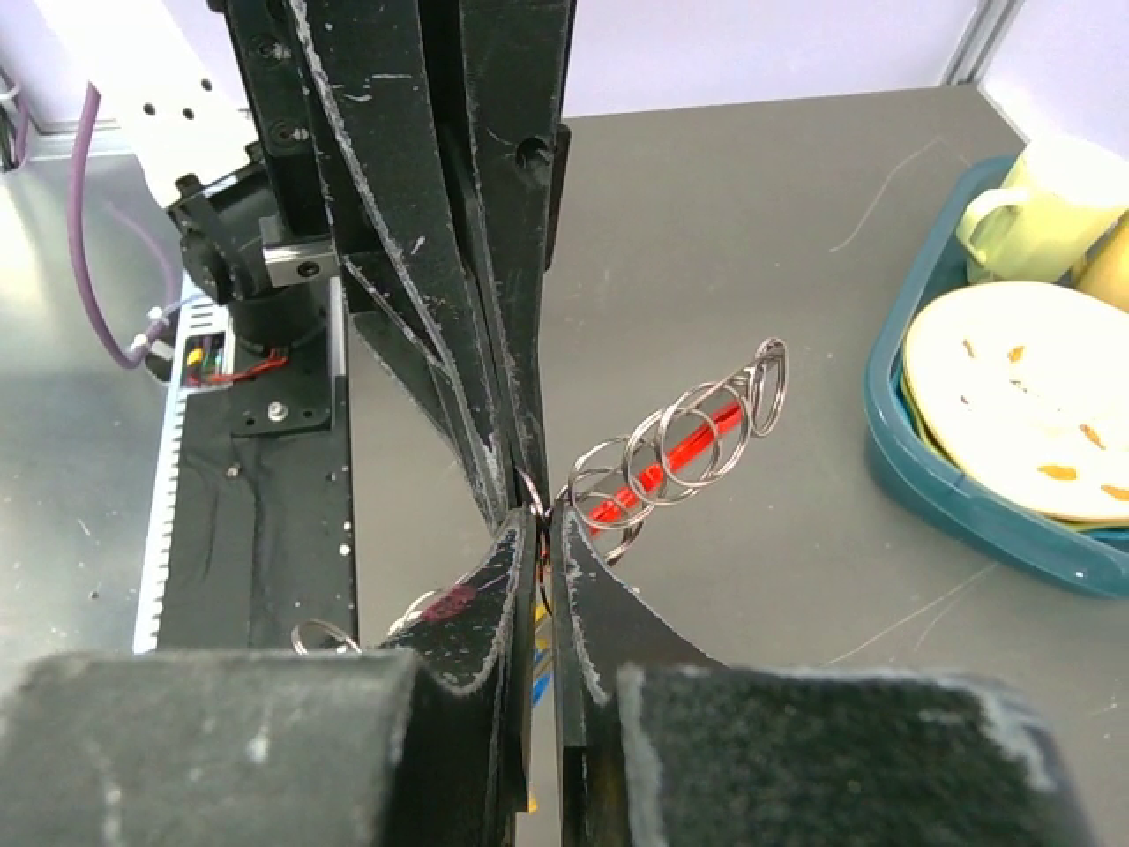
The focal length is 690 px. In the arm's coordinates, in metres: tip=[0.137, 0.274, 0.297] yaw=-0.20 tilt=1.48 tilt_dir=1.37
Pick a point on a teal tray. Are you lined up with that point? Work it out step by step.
Teal tray: pixel (1087, 563)
Where the gripper would land, going straight down: (524, 758)
Error right in the picture ≈ 0.306 m
Error up in the picture ≈ 0.086 m
Picture right, in the arm's axes = (cos(yaw), sin(yaw)) = (cos(-0.20), sin(-0.20)) = (0.980, -0.199)
Picture up, in the arm's axes = (-sin(yaw), cos(yaw)) = (0.199, 0.980)
Move = error right × picture right + error up × picture up = 0.306 × (0.980, -0.199) + 0.086 × (0.199, 0.980) = (0.317, 0.023) m
New position = tip + move = (0.137, 0.274) + (0.317, 0.023) = (0.454, 0.297) m
Distance to move = √(0.317² + 0.023²) = 0.318 m
Lined up (within 0.02 m)? 0.318 ≥ 0.02, so no
